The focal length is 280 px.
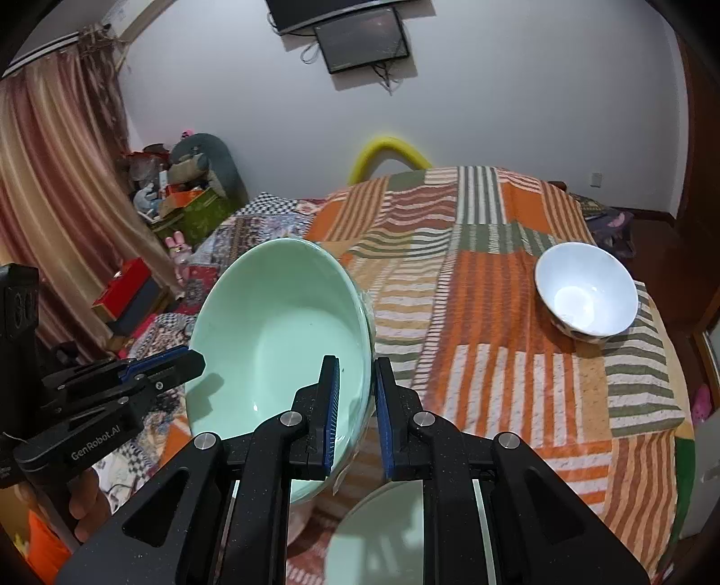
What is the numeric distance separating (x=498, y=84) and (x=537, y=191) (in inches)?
34.65

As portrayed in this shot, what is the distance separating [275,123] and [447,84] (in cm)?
93.4

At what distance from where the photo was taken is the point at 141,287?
86.9cm

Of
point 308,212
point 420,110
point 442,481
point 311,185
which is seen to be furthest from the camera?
point 311,185

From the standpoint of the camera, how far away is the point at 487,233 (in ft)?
1.47

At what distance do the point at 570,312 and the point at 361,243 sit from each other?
1.282ft

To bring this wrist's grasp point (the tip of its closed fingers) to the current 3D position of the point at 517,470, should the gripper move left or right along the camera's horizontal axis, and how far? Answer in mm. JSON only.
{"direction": "right", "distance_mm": 40}

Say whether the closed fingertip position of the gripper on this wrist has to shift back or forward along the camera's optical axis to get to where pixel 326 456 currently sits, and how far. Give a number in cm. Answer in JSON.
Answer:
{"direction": "back", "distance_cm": 6.3}

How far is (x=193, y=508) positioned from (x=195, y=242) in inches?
63.61

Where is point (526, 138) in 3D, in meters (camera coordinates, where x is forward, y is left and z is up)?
(1.049, -0.898, 0.831)

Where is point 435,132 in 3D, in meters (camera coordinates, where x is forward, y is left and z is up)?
(1.175, -0.421, 0.843)

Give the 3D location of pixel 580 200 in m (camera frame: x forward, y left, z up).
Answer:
(1.006, -1.179, 0.515)

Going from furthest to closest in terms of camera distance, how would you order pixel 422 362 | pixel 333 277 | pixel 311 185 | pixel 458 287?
pixel 311 185 → pixel 458 287 → pixel 422 362 → pixel 333 277

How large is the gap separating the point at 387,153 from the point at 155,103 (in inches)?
64.69

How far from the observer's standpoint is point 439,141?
1.21 metres

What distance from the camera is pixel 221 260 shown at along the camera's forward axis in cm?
89.5

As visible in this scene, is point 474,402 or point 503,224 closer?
point 474,402

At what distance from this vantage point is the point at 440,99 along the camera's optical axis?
1.04 meters

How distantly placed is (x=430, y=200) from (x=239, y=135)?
1361 mm

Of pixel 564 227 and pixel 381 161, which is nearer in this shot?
pixel 564 227

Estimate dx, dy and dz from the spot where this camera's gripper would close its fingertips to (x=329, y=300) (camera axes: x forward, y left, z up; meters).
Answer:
(0.034, 0.015, 0.036)

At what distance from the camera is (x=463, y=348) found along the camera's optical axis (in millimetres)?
277

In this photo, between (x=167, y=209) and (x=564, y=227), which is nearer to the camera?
(x=564, y=227)

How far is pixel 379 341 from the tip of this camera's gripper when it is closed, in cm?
21.8

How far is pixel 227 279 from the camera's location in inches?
6.88

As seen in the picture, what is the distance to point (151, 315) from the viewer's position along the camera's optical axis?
2.663ft

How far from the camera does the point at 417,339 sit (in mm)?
321
